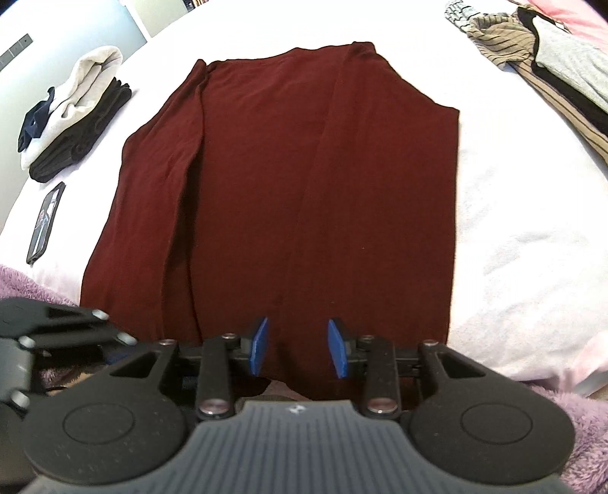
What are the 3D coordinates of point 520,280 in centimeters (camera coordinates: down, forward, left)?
(1.7, 15.7, -15.6)

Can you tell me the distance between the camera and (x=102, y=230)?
0.930 ft

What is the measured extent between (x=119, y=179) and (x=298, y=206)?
257 millimetres

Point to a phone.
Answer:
(46, 220)

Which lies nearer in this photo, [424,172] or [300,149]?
[424,172]

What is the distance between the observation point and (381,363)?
78mm

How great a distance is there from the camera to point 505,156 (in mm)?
202

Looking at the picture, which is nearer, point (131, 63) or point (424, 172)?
point (424, 172)

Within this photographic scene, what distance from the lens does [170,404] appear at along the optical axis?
54mm

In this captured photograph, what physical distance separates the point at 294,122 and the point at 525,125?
257 mm

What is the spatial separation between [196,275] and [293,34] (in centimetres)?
47.8

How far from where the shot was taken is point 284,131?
0.265 m

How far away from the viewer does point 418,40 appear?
328 millimetres

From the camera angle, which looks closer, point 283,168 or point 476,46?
point 283,168

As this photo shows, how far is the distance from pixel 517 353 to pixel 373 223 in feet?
0.464

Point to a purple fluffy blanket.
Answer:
(590, 431)

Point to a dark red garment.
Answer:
(304, 198)

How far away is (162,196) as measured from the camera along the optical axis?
0.269 metres

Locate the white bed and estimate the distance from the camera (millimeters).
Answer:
(513, 228), 174 millimeters

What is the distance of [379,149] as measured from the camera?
226mm

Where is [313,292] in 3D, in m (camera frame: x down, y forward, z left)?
(0.024, 0.190, -0.009)
